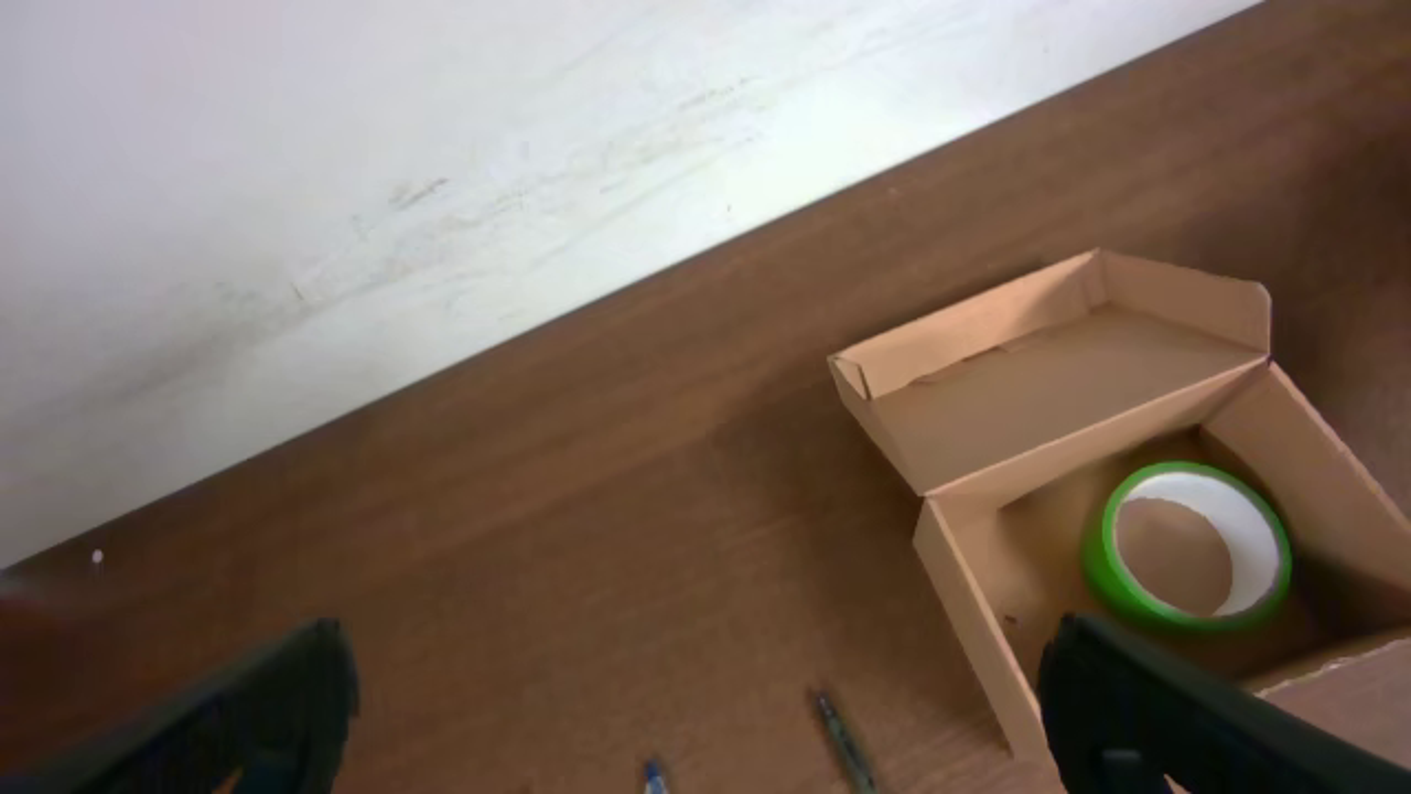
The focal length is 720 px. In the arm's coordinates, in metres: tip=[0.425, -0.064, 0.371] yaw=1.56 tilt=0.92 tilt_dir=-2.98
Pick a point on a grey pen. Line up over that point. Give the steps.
Grey pen: at (849, 753)
Going straight down, the gripper lands at: (837, 720)
Gap right in the picture ≈ 0.005 m
Gap up in the picture ≈ -0.018 m
Picture right, in the arm's axes = (cos(yaw), sin(yaw)) = (cos(1.56), sin(1.56)) = (0.011, 1.000)
Picture up, in the arm's axes = (-sin(yaw), cos(yaw)) = (-1.000, 0.011)
Move = gap right · picture right + gap up · picture up = 0.005 · (0.011, 1.000) + (-0.018) · (-1.000, 0.011) = (0.018, 0.005) m
New position = tip + move = (0.425, -0.064) + (0.018, 0.005) = (0.443, -0.059) m
Distance to move = √(0.018² + 0.005²) = 0.019 m
Already lined up (within 0.02 m)? 0.019 < 0.02, so yes
